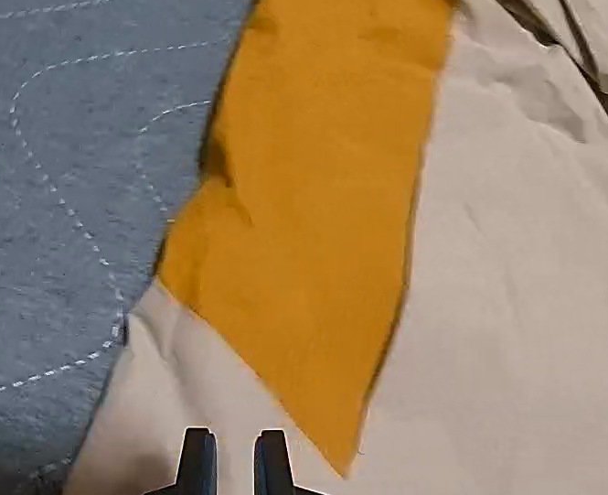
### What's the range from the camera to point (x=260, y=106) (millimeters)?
~211 mm

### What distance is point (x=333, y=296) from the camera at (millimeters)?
~205 mm

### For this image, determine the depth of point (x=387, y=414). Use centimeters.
~20 cm

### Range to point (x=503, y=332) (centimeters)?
~24 cm

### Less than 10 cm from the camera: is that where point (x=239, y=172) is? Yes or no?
no

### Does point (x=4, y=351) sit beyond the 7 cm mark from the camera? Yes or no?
yes

